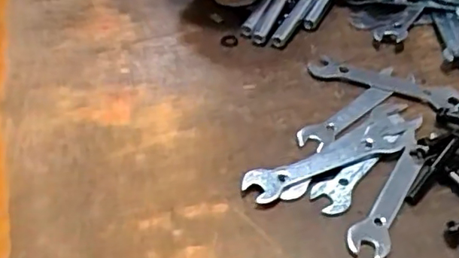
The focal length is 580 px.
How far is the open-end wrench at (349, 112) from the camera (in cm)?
55.3
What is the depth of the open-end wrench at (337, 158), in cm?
50.2
